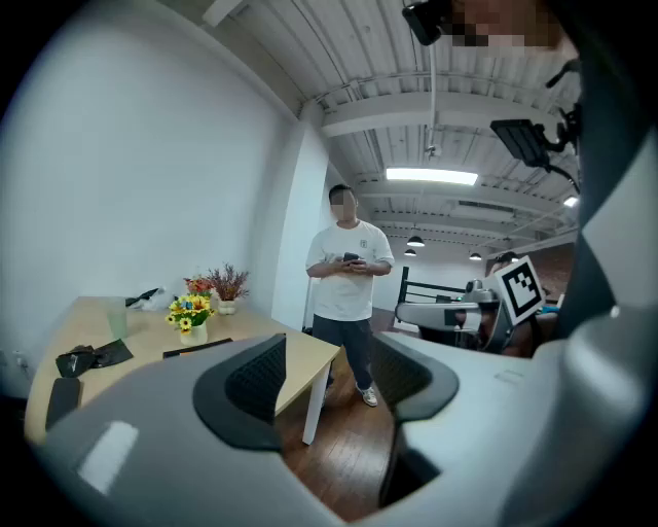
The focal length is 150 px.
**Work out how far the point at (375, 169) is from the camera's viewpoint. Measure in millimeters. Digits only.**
2757

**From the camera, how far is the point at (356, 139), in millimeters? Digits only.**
2051

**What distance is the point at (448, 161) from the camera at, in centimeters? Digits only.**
189.3

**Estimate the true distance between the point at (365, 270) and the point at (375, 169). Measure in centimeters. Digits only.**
280.0

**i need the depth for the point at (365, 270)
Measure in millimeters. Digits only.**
810

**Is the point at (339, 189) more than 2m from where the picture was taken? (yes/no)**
no

